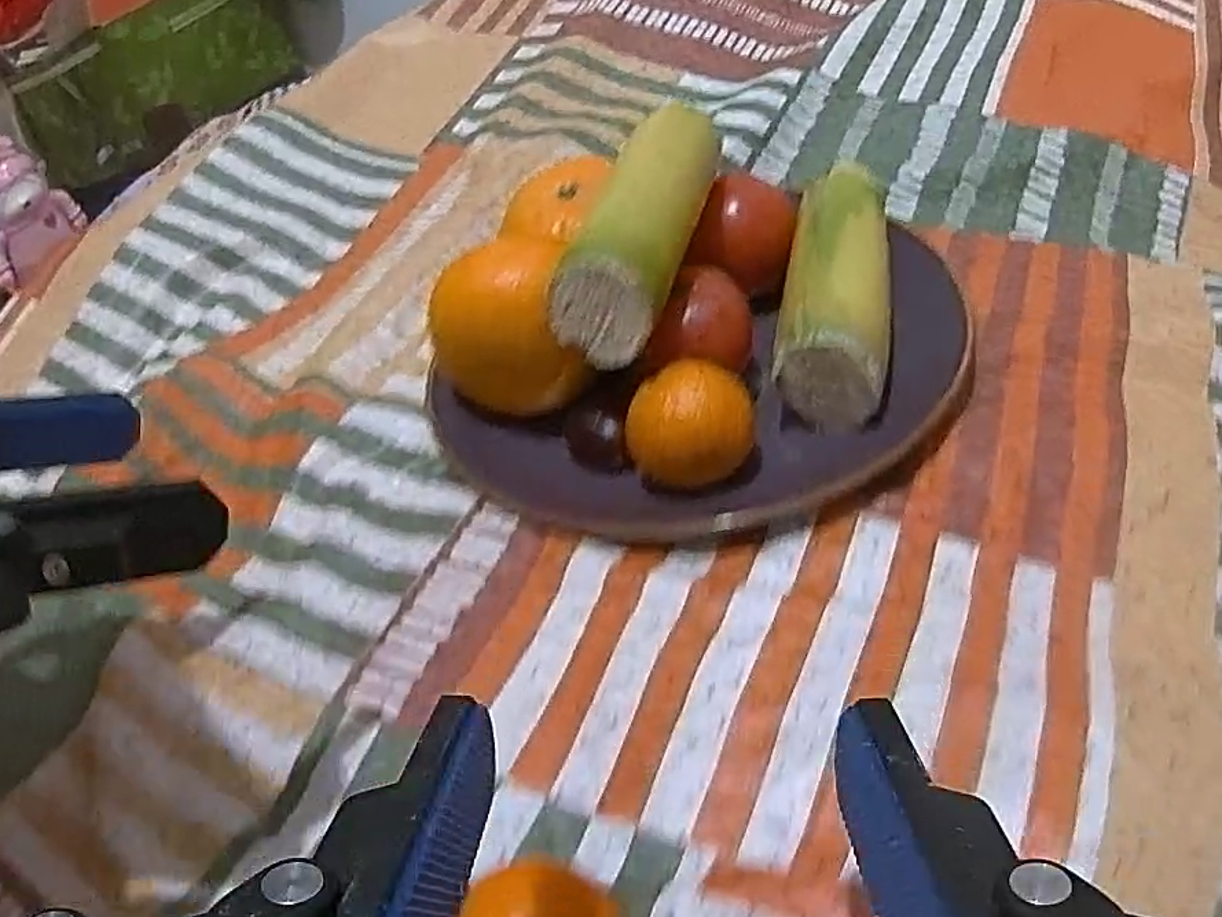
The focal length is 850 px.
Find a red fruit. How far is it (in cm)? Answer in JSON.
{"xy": [709, 314], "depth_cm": 25.6}
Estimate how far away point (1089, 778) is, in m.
0.168
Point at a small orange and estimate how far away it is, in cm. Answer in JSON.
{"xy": [686, 432], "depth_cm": 23.6}
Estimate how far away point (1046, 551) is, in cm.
22.6
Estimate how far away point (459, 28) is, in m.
0.489
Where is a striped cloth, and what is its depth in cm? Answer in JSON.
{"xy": [1206, 593], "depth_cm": 21.0}
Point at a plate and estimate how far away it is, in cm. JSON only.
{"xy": [802, 469], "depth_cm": 24.3}
